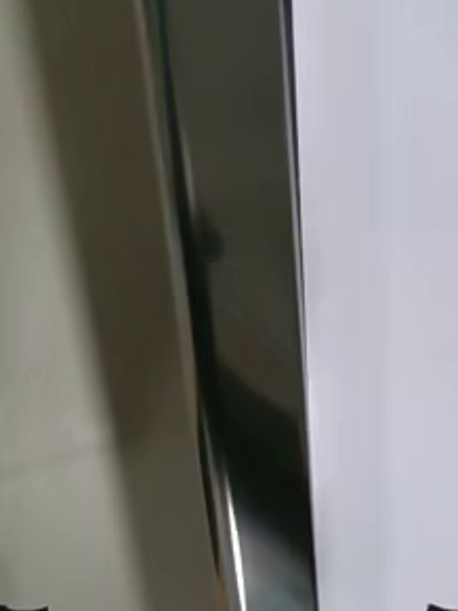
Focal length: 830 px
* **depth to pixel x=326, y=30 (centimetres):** 10.3
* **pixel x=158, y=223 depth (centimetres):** 10.8
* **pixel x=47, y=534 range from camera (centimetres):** 12.6
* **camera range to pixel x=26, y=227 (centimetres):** 10.1
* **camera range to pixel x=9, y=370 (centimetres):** 11.0
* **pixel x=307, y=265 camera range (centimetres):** 12.1
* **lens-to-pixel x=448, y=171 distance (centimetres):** 12.2
